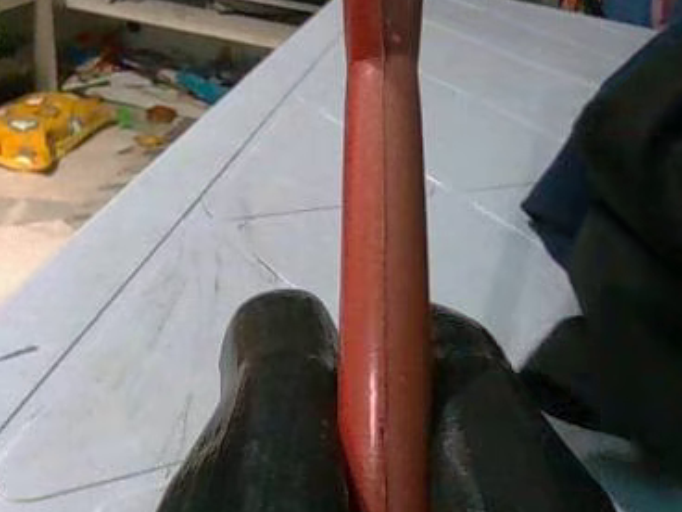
Tell me how far into the scene pixel (291, 240) sits, measured from the camera.
[A] 0.494 m
[B] 0.290 m
[C] 0.843 m
Answer: [B]
Checking: how far is pixel (126, 308) from my camera right now?
[A] 0.027 m
[B] 0.056 m
[C] 0.114 m
[D] 0.234 m
Answer: [D]
Work out how far pixel (390, 286) is from the camera's viewpoint.
[A] 0.040 m
[B] 0.071 m
Answer: [B]
